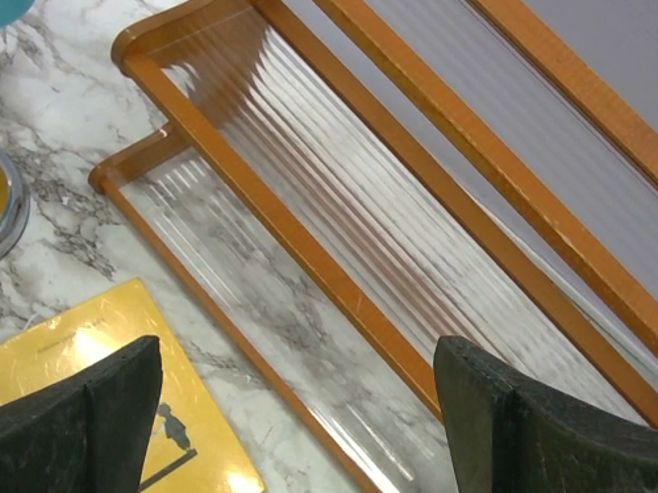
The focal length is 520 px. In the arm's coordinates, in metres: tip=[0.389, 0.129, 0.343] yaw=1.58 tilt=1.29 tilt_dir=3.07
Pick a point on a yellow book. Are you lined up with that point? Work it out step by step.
Yellow book: pixel (202, 476)
Spot straight below the gripper: (212, 447)
Gap right in the image ≈ -0.007 m
Gap up in the image ≈ -0.023 m
Image right, in the arm's axes = (cos(yaw), sin(yaw)) = (cos(1.58), sin(1.58)) = (-0.009, 1.000)
Image up, in the arm's axes = (-sin(yaw), cos(yaw)) = (-1.000, -0.009)
Move = gap right * image right + gap up * image up = -0.007 * (-0.009, 1.000) + (-0.023) * (-1.000, -0.009) = (0.023, -0.007) m
Goal = tip + move = (0.389, 0.129) + (0.023, -0.007) = (0.412, 0.122) m
Distance to move = sqrt(0.023^2 + (-0.007)^2) = 0.024 m
Lined up (within 0.02 m)? 0.024 >= 0.02, so no
